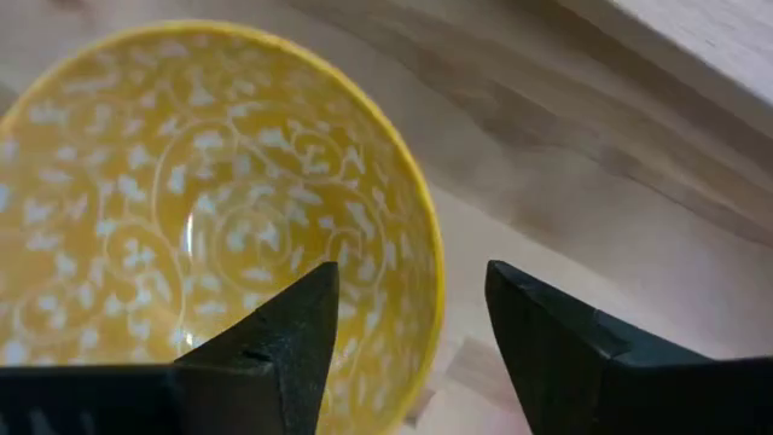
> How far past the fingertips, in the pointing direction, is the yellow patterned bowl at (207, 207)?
Around 4.3 cm.
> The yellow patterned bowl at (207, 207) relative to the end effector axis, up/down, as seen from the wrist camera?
Up: 0.8 cm.
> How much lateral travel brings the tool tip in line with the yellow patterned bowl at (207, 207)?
Left: 7.8 cm.
